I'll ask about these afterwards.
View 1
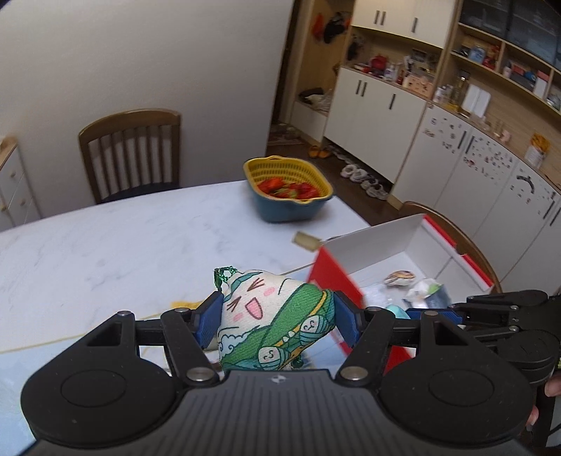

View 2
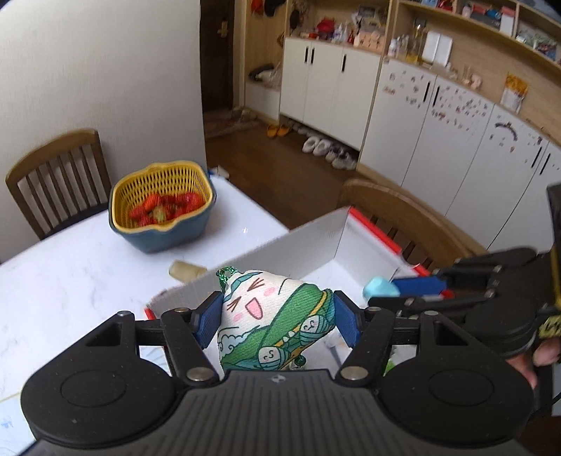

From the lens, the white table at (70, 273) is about 0.4 metres away.
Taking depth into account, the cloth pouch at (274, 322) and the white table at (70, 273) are 0.4 metres apart.
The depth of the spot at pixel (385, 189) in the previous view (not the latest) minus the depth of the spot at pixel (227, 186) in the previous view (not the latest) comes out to 1.6 metres.
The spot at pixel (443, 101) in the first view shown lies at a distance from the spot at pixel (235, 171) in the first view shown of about 1.7 metres.
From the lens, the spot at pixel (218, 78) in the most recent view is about 2.6 metres away.
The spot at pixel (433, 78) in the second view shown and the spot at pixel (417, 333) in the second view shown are 1.8 metres apart.
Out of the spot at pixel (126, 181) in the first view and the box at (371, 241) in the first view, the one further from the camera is the spot at pixel (126, 181) in the first view.
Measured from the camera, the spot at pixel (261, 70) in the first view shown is 1.1 metres away.
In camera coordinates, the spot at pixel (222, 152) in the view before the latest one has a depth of 1.3 metres.
